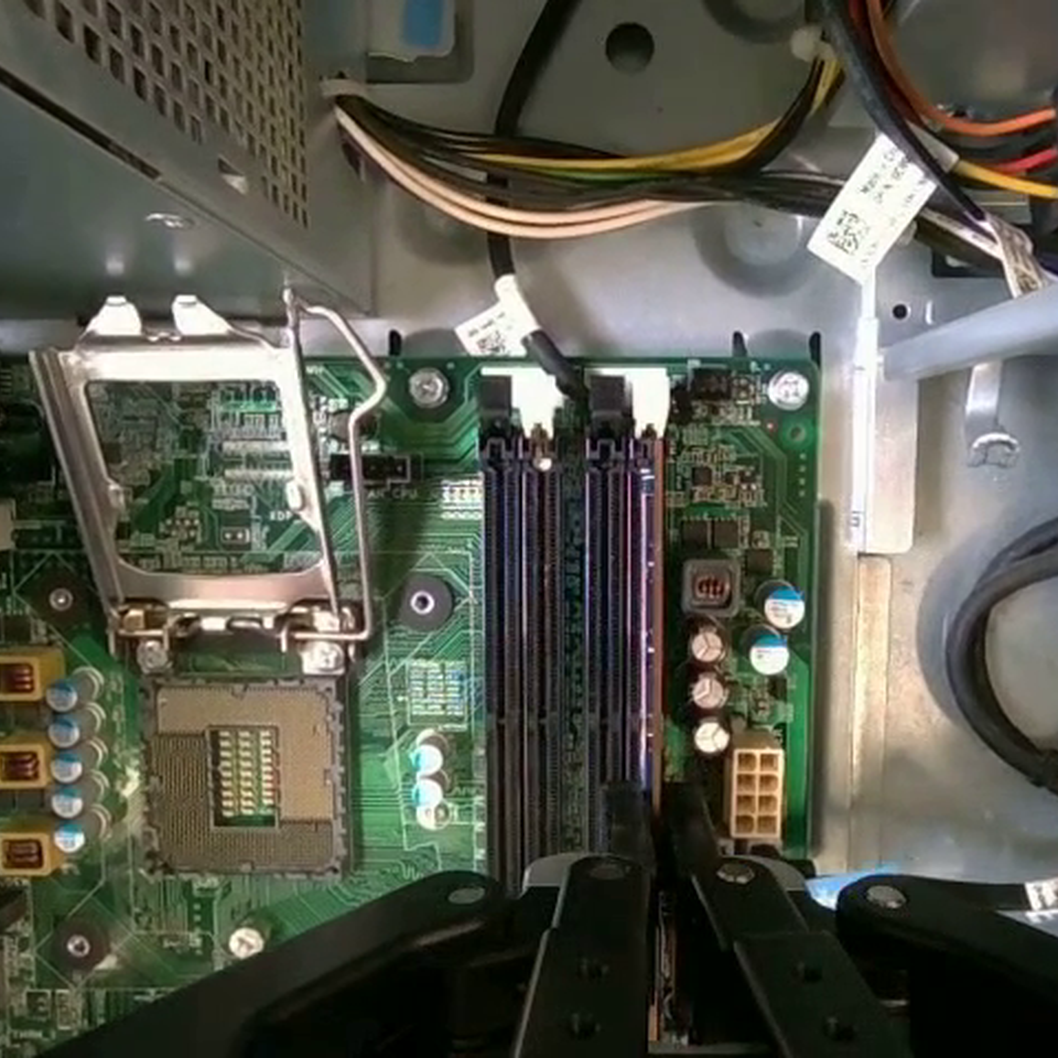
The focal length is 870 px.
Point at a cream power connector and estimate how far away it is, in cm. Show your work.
Pixel: (752, 783)
Endpoints: (753, 730), (753, 840)
Apparent size = 840 - 730 = 110 px
Physical size: about 2.1 cm
Distance = focal length * physical size / apparent size = 870 * 2.1 / 110 = 16.6 cm
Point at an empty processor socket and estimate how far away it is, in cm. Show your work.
Pixel: (254, 770)
Endpoints: (150, 776), (340, 776)
Apparent size = 340 - 150 = 190 px
Physical size: about 3.9 cm
Distance = focal length * physical size / apparent size = 870 * 3.9 / 190 = 17.9 cm
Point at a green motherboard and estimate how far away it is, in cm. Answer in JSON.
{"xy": [419, 508], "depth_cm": 17.6}
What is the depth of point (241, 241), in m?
0.118
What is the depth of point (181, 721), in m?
0.177
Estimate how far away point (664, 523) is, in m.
0.175
